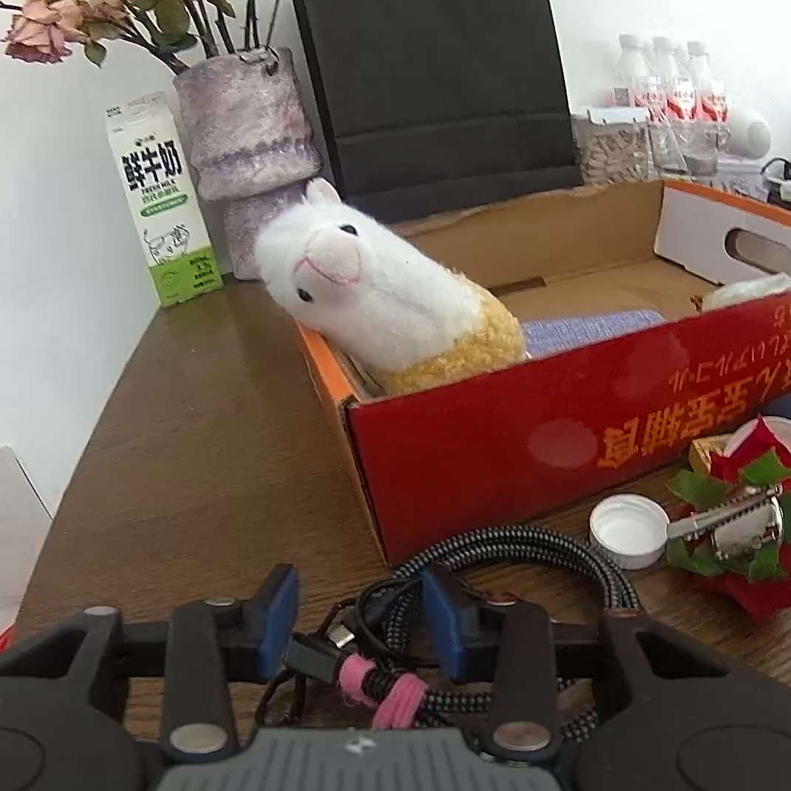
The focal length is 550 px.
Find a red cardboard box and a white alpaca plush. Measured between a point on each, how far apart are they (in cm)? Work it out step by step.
Red cardboard box: at (508, 444), depth: about 17.8 cm
White alpaca plush: at (409, 318), depth: about 19.6 cm
Gap across the image: about 5.5 cm
Depth gap = 19.6 - 17.8 = 1.8 cm
Total distance = sqrt(gap across the image^2 + depth gap^2) = sqrt(5.5^2 + 1.8^2) = 5.8 cm
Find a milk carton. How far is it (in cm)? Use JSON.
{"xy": [143, 131], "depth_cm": 46.8}
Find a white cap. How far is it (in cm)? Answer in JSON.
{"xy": [627, 525], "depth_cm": 18.0}
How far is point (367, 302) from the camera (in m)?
0.188
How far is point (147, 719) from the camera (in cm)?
16.2
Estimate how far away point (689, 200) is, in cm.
35.5
